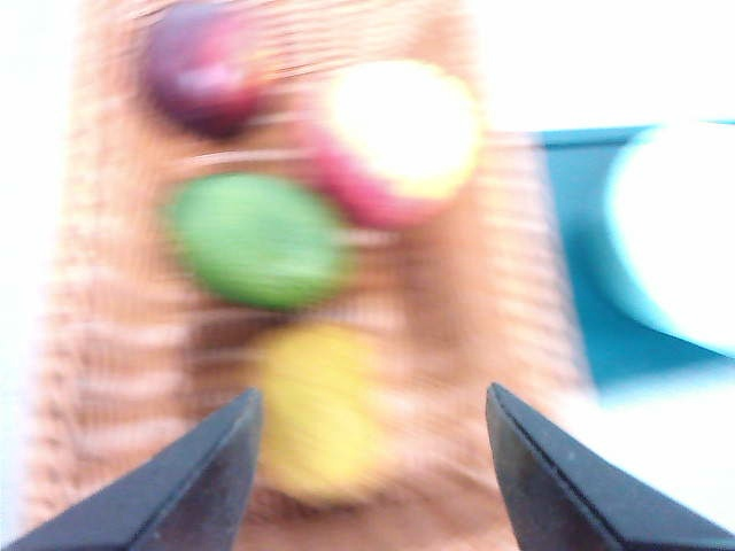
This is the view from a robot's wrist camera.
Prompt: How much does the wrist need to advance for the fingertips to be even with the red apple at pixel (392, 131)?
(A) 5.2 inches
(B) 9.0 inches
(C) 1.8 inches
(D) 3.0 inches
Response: (A)

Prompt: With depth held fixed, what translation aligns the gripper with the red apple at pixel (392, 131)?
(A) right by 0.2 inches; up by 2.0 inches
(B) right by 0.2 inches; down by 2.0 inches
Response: (A)

